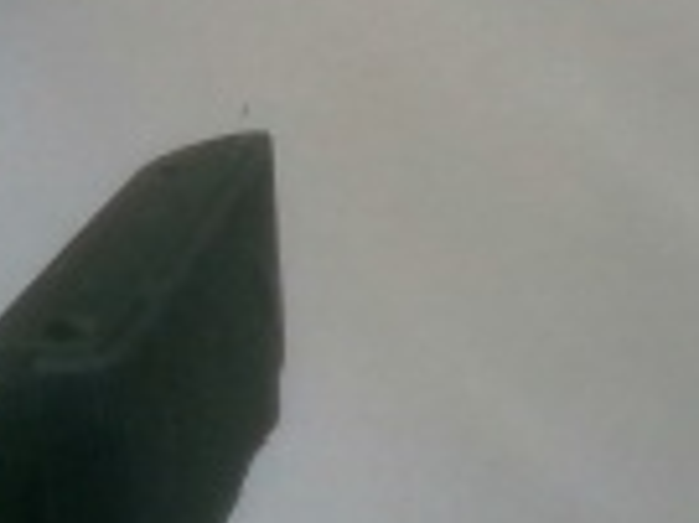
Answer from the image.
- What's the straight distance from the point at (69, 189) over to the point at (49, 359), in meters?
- 0.180 m
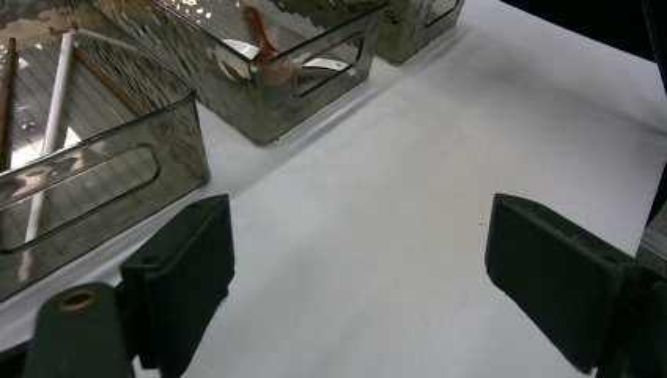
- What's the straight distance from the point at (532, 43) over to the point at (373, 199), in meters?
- 0.359 m
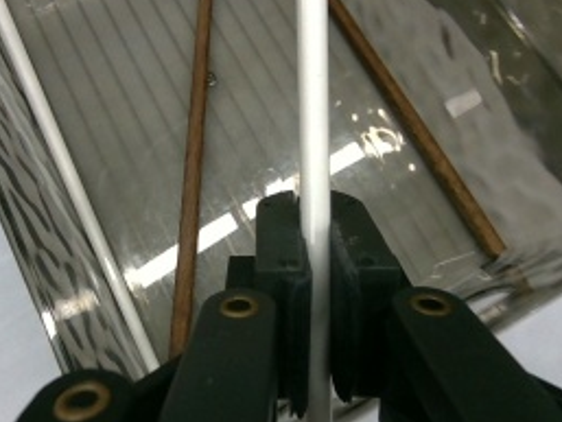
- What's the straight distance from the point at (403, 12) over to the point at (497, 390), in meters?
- 0.163 m
